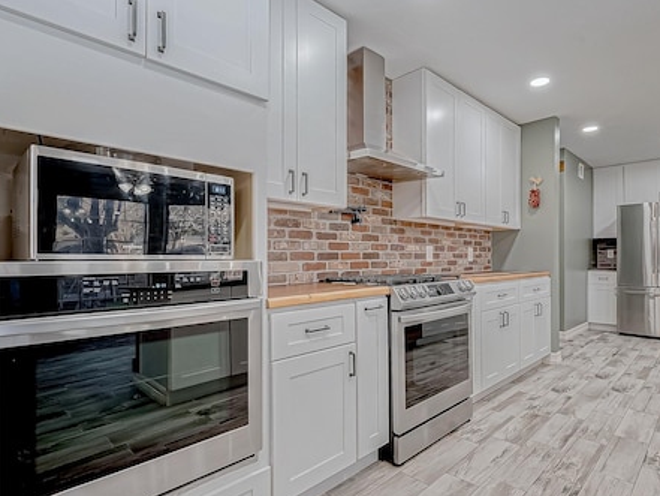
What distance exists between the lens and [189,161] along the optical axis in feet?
4.84

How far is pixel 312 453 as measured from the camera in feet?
6.02

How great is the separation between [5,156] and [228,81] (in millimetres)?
723

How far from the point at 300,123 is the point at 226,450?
5.03 feet

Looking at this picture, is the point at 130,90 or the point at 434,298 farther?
the point at 434,298

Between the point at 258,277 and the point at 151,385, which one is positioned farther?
the point at 258,277

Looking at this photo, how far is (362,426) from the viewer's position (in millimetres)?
2046

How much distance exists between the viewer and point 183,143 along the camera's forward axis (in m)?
1.45

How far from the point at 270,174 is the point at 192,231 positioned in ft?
2.21

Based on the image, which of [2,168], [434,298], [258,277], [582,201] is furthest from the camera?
[582,201]

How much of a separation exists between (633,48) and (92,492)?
3564 millimetres

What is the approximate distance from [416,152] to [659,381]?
9.60 ft

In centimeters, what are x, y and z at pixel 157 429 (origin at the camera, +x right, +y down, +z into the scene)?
(-55, 58, 140)

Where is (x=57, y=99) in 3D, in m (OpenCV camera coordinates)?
(-0.76, -0.42, 1.21)

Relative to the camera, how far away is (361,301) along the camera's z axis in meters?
2.05

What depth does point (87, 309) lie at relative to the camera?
4.04ft

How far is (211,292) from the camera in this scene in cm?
150

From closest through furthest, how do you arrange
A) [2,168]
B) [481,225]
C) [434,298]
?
[2,168] → [434,298] → [481,225]

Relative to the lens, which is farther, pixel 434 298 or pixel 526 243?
pixel 526 243

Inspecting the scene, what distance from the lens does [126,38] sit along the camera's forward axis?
1.31 m

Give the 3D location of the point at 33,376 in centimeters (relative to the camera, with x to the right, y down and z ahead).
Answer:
(-77, 34, 117)

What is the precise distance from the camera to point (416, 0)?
84.4 inches

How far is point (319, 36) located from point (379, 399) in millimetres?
1983
